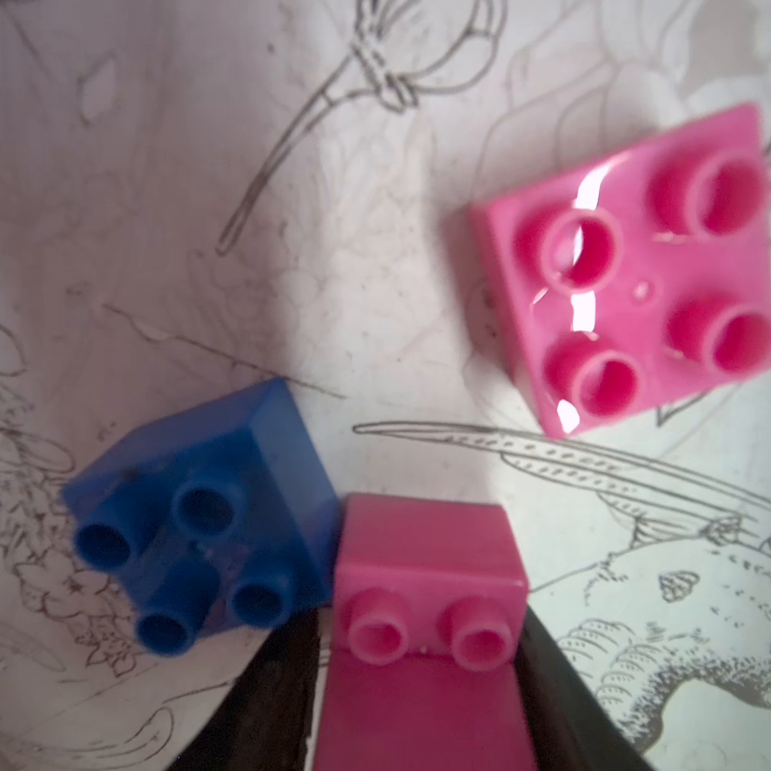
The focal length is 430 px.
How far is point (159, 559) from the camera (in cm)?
6.9
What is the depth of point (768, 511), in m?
0.088
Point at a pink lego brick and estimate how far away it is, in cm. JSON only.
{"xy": [430, 579], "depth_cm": 7.1}
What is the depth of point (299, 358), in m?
0.077
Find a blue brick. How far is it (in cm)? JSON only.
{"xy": [203, 507], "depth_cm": 6.5}
